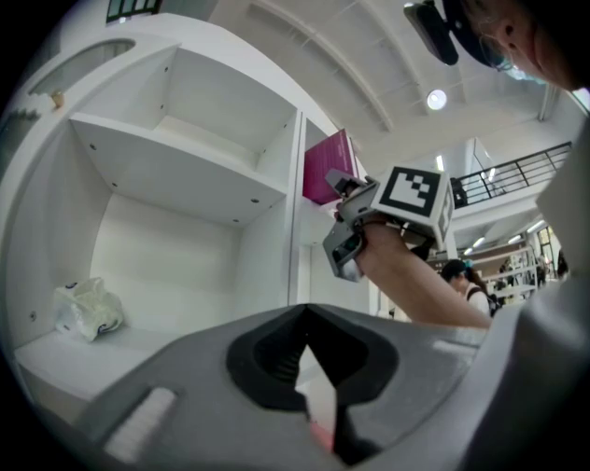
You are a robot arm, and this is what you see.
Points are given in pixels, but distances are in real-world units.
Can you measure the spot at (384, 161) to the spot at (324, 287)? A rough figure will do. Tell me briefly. 511cm or so.
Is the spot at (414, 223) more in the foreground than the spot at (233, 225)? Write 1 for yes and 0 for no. 1
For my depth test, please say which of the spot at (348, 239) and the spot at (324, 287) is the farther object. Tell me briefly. Looks like the spot at (324, 287).
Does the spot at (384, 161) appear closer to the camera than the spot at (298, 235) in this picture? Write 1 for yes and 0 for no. 0
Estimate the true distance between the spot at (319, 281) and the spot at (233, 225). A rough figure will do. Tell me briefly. Around 35cm.
